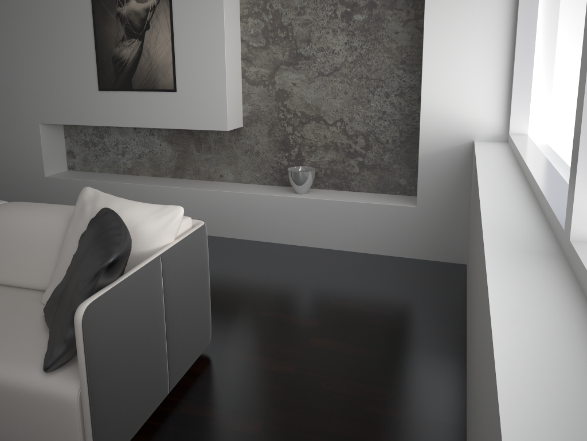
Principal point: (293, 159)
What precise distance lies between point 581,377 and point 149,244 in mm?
1638

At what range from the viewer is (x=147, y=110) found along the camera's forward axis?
4.12m

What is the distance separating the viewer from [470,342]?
79.2 inches

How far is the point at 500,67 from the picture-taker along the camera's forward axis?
3218mm

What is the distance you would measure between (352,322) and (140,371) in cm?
126

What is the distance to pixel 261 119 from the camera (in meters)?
4.12

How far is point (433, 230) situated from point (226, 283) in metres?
1.48

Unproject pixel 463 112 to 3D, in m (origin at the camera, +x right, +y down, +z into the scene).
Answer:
(1.12, -0.31, 3.34)

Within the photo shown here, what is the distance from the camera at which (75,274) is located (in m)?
1.86

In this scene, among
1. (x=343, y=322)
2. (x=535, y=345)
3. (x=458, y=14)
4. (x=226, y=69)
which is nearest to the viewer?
(x=535, y=345)

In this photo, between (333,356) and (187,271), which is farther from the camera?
(333,356)

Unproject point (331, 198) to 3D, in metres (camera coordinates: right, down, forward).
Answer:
(0.29, 0.29, 3.79)

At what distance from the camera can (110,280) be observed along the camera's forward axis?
171 cm

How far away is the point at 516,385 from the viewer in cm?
83

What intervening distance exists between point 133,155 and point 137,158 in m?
0.05

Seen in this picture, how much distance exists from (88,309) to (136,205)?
65 cm

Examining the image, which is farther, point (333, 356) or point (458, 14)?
point (458, 14)

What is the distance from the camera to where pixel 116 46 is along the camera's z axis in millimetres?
4094

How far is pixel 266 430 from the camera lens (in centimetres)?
195

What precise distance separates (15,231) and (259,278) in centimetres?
151

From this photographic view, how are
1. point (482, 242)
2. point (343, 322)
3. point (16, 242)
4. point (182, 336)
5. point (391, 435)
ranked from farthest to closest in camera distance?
1. point (343, 322)
2. point (16, 242)
3. point (182, 336)
4. point (391, 435)
5. point (482, 242)

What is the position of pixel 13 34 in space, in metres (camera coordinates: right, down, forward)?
(-2.45, -1.10, 4.41)

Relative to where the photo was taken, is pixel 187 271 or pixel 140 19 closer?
pixel 187 271
